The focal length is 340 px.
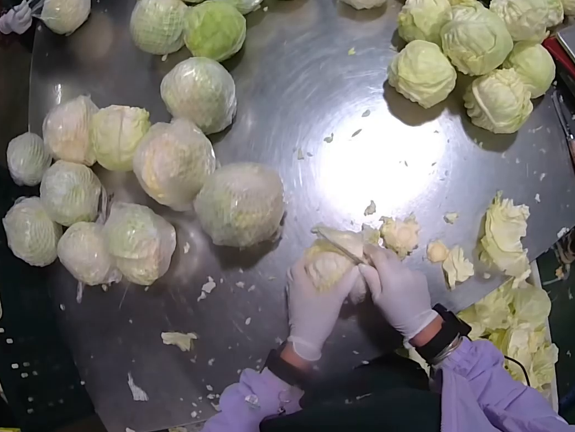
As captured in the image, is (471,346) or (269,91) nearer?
(471,346)

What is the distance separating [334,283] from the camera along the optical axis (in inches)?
17.23

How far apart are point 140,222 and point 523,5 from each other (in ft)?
2.417

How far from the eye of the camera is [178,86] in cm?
52.7

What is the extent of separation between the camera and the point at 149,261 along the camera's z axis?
1.701 ft

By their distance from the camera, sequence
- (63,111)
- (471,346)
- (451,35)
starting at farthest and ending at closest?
(63,111)
(451,35)
(471,346)

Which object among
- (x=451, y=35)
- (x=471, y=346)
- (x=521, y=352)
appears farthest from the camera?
(x=521, y=352)

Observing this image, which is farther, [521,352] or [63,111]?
[521,352]

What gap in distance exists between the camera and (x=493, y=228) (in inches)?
20.18

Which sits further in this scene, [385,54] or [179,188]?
[385,54]

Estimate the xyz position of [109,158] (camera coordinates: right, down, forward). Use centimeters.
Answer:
(-33.2, -9.4, 56.4)

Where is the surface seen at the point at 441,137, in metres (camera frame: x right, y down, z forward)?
(0.281, -0.139, 0.564)

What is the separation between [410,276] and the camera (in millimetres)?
420

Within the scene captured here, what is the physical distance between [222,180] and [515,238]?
0.505 metres

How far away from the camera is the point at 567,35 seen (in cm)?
43.6

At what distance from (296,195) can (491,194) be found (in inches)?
13.94

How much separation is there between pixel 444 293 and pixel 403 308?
16.1cm

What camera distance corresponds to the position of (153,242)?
0.515 meters

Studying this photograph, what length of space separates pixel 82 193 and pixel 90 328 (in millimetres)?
290

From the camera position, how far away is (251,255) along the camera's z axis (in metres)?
0.589

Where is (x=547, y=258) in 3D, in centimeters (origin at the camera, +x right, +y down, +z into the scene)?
(114.5, 23.7, 119.2)

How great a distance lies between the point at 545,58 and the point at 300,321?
629 millimetres

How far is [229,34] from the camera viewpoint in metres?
0.566
